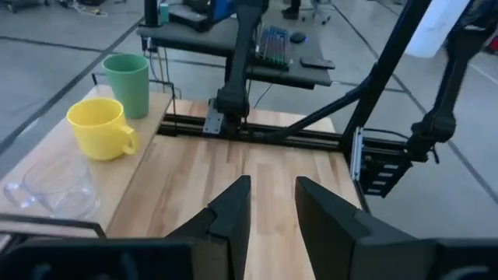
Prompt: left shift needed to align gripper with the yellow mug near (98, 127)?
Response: Yes

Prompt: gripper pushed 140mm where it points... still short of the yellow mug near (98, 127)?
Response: Yes

